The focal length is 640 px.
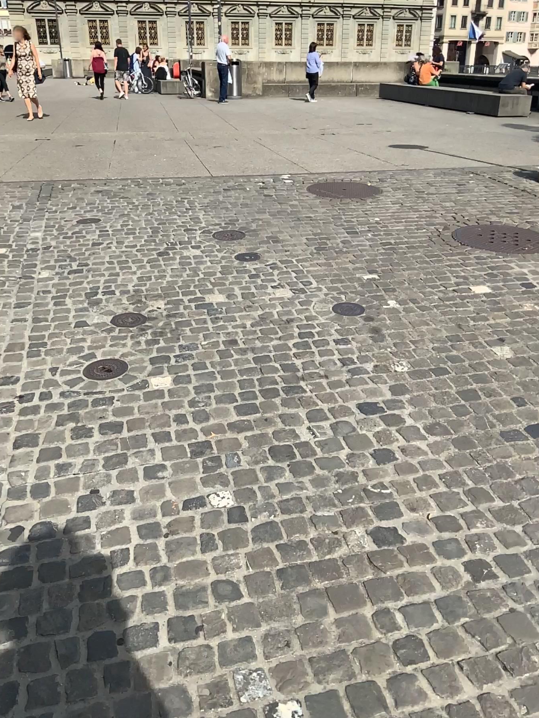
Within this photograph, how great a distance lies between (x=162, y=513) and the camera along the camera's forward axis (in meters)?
2.13

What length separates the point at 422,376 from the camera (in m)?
2.92

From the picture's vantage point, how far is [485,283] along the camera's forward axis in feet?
12.8

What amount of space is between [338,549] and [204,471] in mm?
588

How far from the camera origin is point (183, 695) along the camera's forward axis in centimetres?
157

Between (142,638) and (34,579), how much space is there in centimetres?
40

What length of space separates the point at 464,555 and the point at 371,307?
1.85m

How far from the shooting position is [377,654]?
1675 mm

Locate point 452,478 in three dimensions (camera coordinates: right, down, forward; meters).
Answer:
(0.66, 0.43, 2.29)

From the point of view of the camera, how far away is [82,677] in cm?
161

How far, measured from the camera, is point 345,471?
2.33 metres

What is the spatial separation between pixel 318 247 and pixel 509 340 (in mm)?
1669

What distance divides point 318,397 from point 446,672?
1317 mm

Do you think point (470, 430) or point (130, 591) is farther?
point (470, 430)

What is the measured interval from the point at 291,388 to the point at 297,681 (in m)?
1.39

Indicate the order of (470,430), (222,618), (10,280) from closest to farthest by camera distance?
(222,618), (470,430), (10,280)

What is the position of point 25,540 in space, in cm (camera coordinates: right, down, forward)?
(-77, 57, 202)

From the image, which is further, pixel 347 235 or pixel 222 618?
pixel 347 235

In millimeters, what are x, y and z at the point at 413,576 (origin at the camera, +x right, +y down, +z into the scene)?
(428, 646, 1903)

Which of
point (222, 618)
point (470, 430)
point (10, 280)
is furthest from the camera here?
point (10, 280)

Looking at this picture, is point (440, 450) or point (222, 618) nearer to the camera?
point (222, 618)

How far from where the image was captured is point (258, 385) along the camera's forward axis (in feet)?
9.35

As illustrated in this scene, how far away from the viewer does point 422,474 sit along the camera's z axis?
2310 mm
